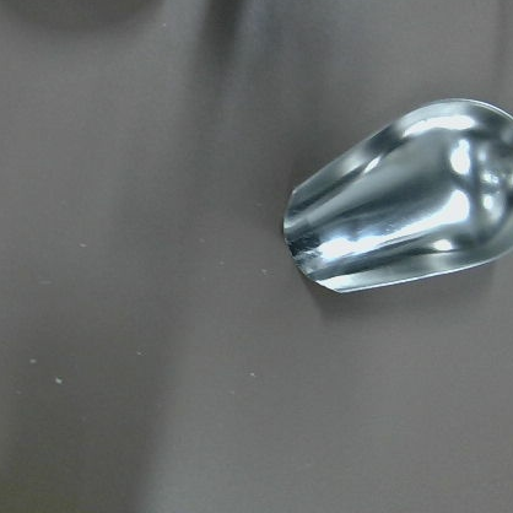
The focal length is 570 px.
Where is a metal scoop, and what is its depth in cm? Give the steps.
Location: (436, 194)
Opposite edges: (422, 107), (455, 270)
Apparent span = √((455 − 422)² + (270 − 107)²) = 166 px
Real span ≈ 9.9 cm
Depth = focal length × real span / apparent span = 570 × 9.9 / 166 = 34.0 cm
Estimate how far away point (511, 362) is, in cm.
35.5
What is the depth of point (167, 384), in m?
0.349
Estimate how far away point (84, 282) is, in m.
0.357
